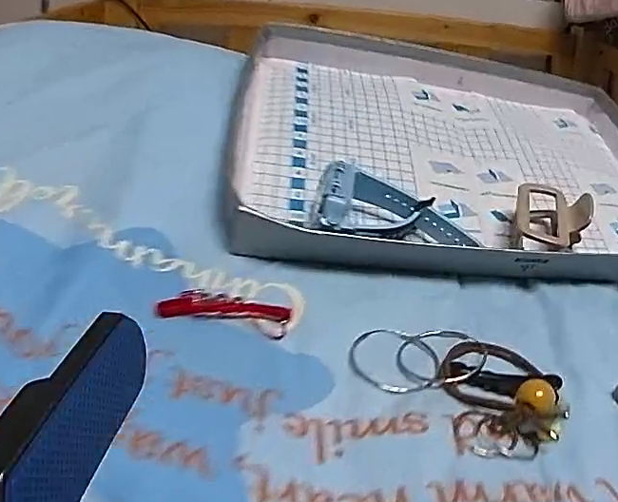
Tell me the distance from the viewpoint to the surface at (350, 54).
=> 511mm
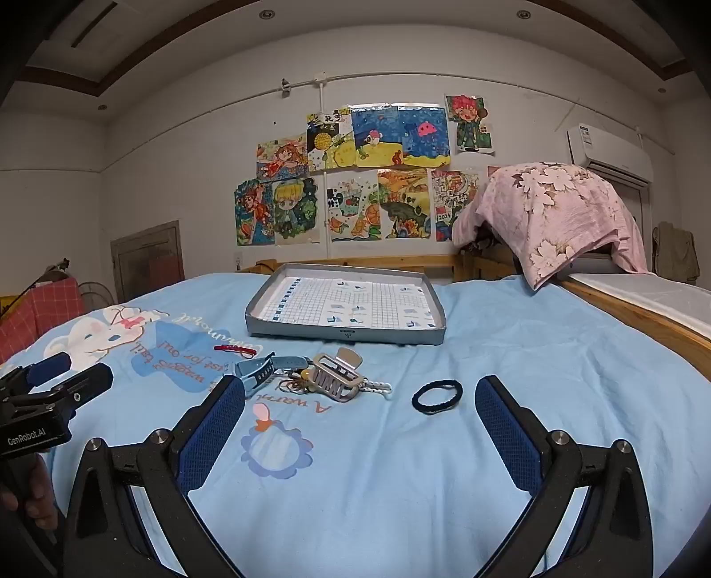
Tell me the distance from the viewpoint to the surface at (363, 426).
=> 245mm
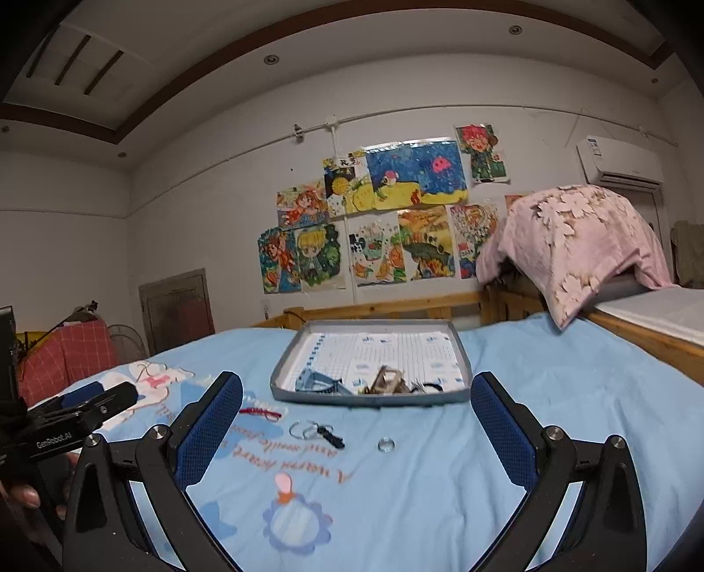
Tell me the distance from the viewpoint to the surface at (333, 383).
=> 452mm
